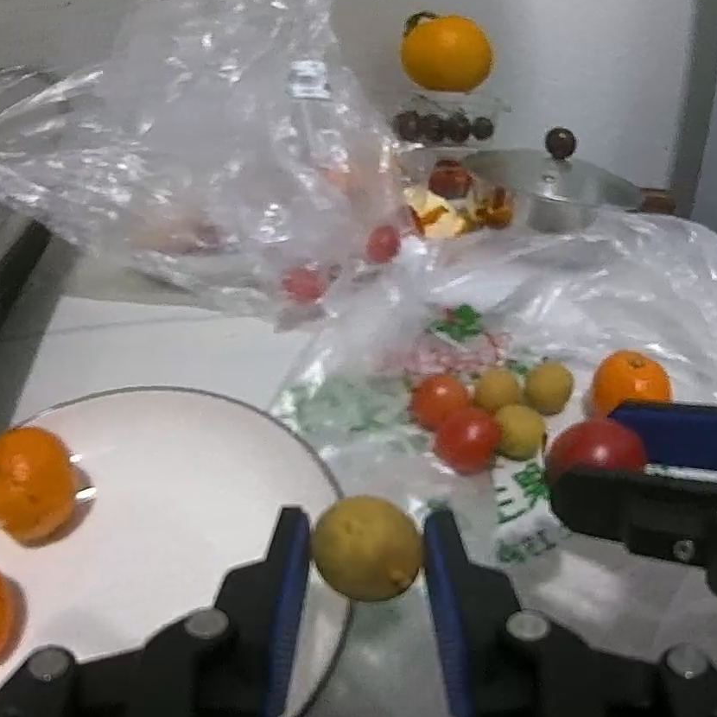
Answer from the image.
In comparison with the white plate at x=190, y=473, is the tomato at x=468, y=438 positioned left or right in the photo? right
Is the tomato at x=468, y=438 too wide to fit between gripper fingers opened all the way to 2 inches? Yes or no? no
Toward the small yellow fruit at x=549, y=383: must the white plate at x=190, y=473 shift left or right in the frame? right
